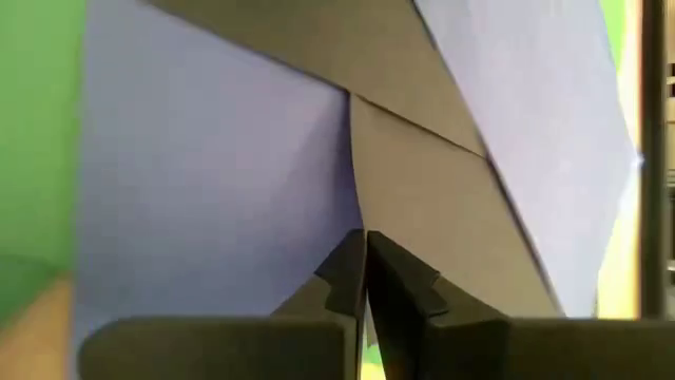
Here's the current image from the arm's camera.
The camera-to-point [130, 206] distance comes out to 9.0 cm.
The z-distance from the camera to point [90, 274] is 8.4 cm.
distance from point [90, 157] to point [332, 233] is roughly 7.9 cm
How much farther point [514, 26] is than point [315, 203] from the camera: 8.3 cm.
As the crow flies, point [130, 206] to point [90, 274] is 1.9 cm.
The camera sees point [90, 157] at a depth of 8.5 cm.
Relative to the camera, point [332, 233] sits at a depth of 13.0 cm.
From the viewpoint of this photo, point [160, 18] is 9.7 cm away.
